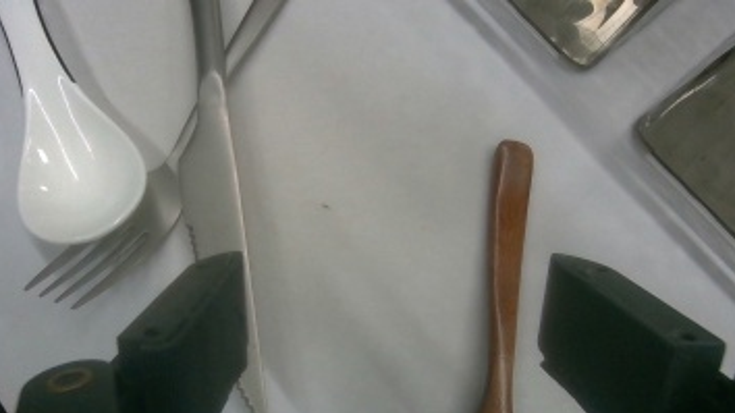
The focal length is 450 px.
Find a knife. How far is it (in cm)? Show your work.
Location: (208, 162)
Edge pixels: (186, 219), (241, 212)
Size in the image = √((241 - 186)² + (219 - 212)²) = 55 px
Physical size ≈ 1.9 cm
Distance = focal length · physical size / size in the image = 450 · 1.9 / 55 = 15.5 cm
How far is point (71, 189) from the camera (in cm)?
15.2
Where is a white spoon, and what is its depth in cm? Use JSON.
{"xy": [82, 164], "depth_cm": 15.7}
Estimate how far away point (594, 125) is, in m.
0.20
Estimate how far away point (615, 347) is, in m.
0.08
